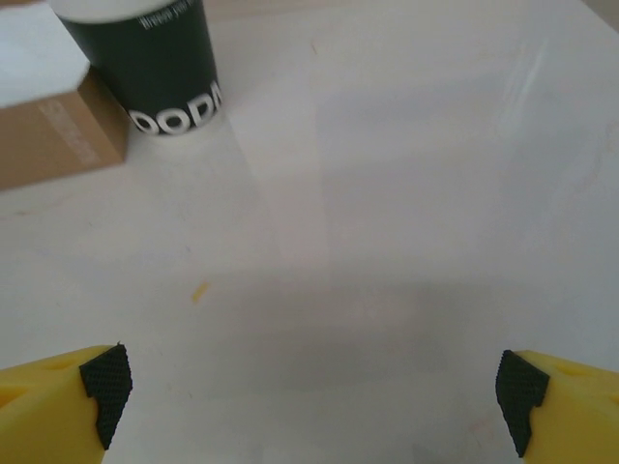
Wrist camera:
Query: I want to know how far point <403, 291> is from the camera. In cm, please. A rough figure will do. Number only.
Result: 19
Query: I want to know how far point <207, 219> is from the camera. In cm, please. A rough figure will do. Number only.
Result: 22
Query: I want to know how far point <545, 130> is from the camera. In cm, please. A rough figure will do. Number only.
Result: 25
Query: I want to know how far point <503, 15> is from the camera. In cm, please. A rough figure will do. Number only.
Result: 34
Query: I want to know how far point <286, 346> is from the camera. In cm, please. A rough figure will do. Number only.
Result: 18
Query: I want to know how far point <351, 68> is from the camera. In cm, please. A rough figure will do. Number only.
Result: 31
